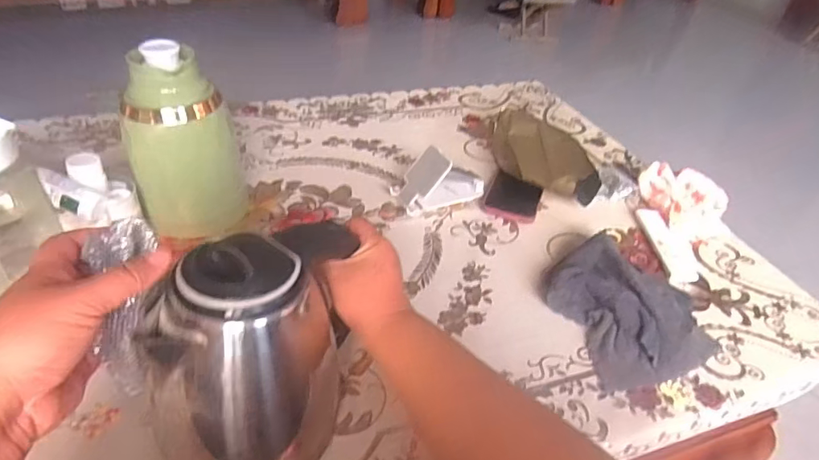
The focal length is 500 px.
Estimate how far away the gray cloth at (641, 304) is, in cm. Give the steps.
Edge pixels: (585, 239), (677, 378)
True size: about 19.7 cm
Apparent size = sqrt((677 - 585)^2 + (378 - 239)^2) = 167 px
Distance = focal length * true size / apparent size = 500 * 19.7 / 167 = 59.0 cm
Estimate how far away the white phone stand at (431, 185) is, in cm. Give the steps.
Edge pixels: (457, 167), (411, 216)
True size: about 10.2 cm
Apparent size = sqrt((457 - 411)^2 + (216 - 167)^2) = 67 px
Distance = focal length * true size / apparent size = 500 * 10.2 / 67 = 76.1 cm
